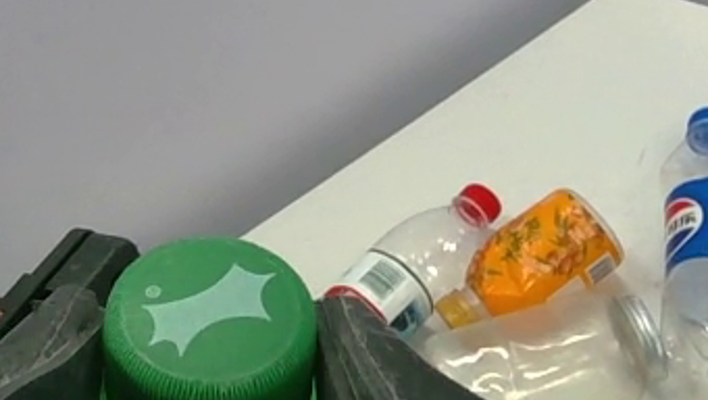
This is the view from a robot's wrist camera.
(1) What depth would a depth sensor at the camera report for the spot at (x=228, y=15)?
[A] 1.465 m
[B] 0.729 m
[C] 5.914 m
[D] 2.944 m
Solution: [B]
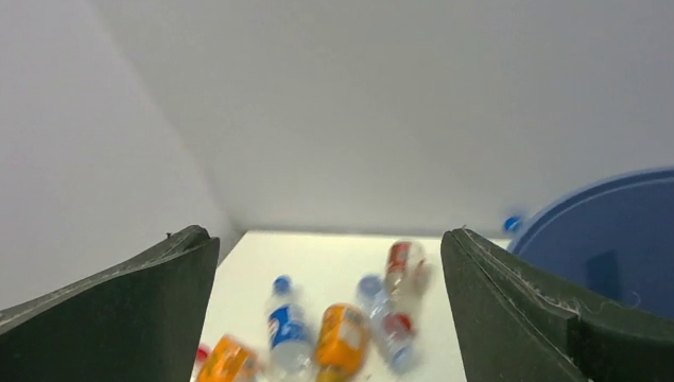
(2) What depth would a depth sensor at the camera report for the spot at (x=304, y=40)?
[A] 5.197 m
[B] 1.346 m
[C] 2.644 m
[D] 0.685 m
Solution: [D]
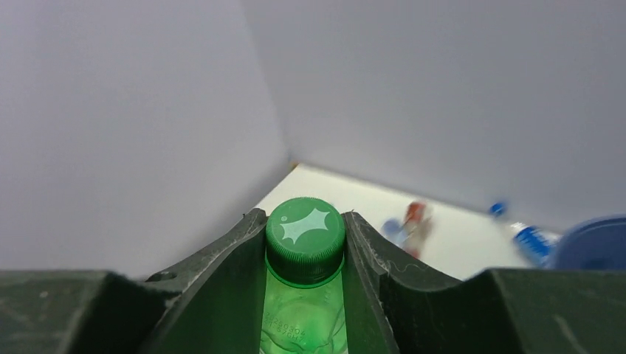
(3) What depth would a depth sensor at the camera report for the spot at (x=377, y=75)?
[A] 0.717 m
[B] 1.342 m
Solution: [A]
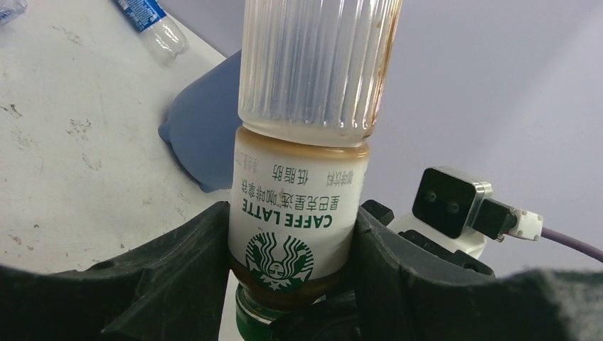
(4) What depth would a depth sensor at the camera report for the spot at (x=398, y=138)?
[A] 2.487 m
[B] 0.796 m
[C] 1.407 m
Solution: [B]
